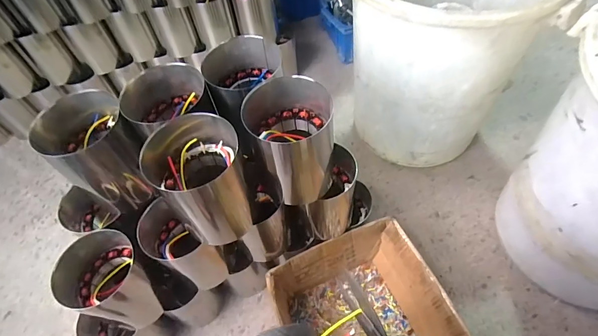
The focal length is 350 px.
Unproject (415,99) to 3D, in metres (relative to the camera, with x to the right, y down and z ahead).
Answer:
(0.240, -0.143, 0.732)

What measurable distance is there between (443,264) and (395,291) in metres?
0.14

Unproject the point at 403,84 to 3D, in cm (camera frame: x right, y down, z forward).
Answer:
(21.1, -16.9, 71.6)

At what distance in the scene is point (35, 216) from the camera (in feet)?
3.21

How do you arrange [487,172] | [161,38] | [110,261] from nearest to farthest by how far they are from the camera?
[110,261], [487,172], [161,38]

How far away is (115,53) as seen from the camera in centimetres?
104.3

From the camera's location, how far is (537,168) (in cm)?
63.2

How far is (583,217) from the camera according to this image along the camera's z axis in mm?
555

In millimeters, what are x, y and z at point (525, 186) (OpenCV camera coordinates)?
(437, 35, 685)

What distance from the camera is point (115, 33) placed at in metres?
1.00

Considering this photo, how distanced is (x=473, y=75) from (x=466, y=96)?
0.204 ft

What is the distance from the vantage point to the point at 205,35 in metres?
1.03

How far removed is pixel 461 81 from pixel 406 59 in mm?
117

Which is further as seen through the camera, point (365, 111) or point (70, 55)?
point (70, 55)

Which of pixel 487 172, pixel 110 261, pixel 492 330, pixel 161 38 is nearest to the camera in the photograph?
pixel 110 261

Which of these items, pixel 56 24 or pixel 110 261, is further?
pixel 56 24

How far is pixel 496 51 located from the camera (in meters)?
0.63

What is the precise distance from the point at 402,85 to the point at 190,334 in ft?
2.26

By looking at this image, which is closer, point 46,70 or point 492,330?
point 492,330

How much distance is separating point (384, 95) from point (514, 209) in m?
0.36

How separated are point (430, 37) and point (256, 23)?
559 mm

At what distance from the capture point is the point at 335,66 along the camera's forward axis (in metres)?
1.22

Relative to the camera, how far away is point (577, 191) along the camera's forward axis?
1.789 ft
